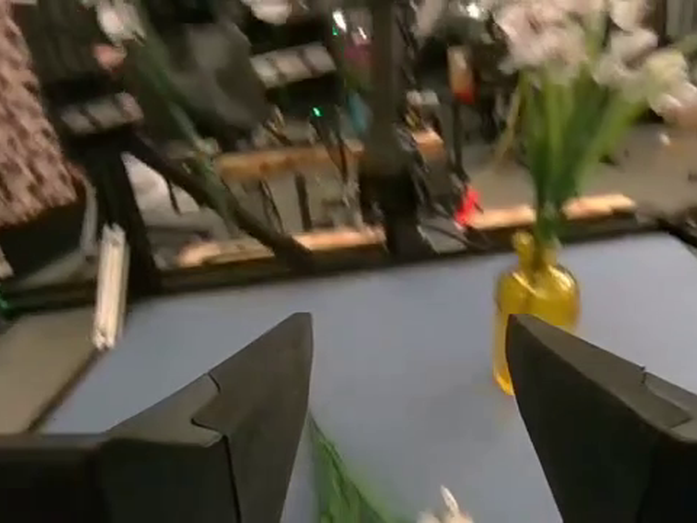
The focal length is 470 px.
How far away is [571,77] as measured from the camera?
10.28 inches

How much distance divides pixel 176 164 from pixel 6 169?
3.117 metres

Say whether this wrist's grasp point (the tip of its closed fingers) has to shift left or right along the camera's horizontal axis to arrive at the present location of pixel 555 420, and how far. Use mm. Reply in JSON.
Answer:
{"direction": "right", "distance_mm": 20}

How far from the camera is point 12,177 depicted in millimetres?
3054

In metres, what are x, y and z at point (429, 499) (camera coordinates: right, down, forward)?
(0.053, 0.153, 0.300)

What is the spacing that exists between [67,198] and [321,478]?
11.840ft

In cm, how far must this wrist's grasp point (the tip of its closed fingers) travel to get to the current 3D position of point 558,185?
24.2

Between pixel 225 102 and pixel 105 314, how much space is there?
396mm

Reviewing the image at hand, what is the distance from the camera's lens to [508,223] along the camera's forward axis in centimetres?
69.1

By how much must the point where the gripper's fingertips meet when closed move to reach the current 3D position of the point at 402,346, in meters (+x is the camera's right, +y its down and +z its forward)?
(0.039, 0.067, 0.362)

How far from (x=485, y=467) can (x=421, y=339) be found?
17.3 centimetres

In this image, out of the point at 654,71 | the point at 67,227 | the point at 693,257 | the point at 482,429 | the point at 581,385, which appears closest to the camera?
the point at 581,385

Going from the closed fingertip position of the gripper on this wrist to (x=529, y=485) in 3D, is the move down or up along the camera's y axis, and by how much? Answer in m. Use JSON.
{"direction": "down", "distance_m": 0.128}

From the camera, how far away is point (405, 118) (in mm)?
582

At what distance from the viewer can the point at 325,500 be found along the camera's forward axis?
11.89 inches

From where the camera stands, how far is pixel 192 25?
1.004 ft

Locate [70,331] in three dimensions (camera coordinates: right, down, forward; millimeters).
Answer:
(-344, 88, 603)

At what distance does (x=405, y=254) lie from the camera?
64.7cm

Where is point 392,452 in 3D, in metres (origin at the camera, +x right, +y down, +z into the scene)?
(0.033, 0.139, 0.342)

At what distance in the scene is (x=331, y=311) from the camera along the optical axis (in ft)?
1.845

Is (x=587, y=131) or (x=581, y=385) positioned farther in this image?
(x=587, y=131)

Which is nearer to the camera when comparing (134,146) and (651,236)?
(134,146)

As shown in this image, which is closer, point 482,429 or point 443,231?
point 482,429

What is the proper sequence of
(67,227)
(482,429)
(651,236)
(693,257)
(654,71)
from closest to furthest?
(654,71), (482,429), (693,257), (651,236), (67,227)

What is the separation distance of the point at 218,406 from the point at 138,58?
0.274 metres

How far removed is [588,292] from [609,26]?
33.5 cm

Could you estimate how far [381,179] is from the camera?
0.598m
